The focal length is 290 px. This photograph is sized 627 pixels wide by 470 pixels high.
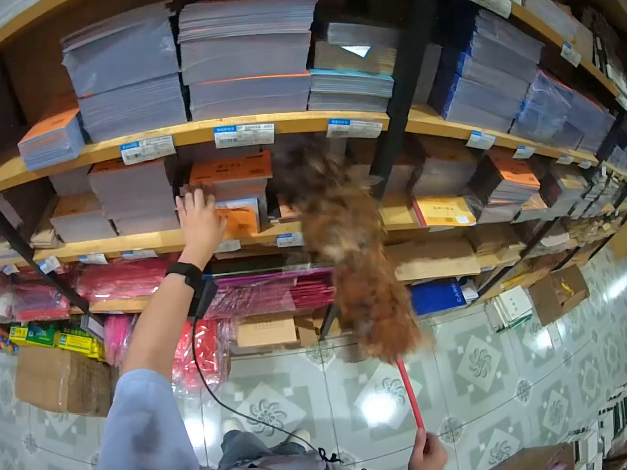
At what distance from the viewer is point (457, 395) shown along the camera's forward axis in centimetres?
123.8

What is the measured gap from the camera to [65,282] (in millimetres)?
678

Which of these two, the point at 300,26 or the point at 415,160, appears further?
the point at 415,160

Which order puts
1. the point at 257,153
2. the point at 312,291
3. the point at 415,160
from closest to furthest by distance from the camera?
the point at 257,153 → the point at 415,160 → the point at 312,291

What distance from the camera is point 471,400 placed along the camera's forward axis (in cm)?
121.0

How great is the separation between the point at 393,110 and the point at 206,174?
0.368 meters

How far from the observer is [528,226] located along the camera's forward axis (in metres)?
1.007

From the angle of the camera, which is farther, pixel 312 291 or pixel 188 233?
pixel 312 291

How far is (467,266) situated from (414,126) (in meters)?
0.735

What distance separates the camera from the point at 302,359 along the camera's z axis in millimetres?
1323

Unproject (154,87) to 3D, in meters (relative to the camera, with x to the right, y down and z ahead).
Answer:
(-0.220, -0.217, 0.322)

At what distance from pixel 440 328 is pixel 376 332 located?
4.148 ft

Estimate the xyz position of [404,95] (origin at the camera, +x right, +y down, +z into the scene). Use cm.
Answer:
(15.6, -23.3, 41.9)

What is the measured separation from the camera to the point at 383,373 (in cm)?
130.8

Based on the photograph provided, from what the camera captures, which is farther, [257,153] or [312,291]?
[312,291]

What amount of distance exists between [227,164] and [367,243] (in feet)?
1.046

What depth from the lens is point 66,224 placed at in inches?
19.39

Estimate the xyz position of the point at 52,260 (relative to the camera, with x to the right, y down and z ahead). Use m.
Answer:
(-0.670, 0.057, 0.502)

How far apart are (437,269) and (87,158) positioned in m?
1.041

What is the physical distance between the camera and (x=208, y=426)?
103.7 centimetres

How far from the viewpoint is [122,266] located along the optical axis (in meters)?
0.723

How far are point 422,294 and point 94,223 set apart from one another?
109.2cm

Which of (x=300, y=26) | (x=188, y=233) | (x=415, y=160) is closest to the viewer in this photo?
(x=300, y=26)
